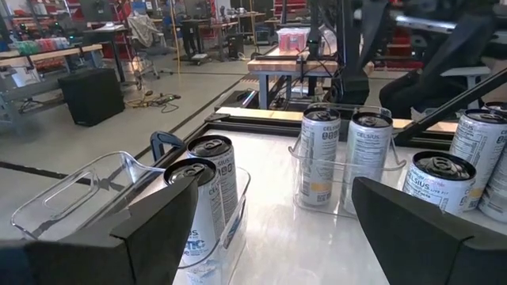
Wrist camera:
What is the forward (approach-axis) distance from the jaw tips to the soda can at (x=321, y=118) (centimeters)?
about 27.7 cm
How far does the soda can at (x=321, y=118) sit to either side of the jaws (centimeters)?
right: 8.7 cm
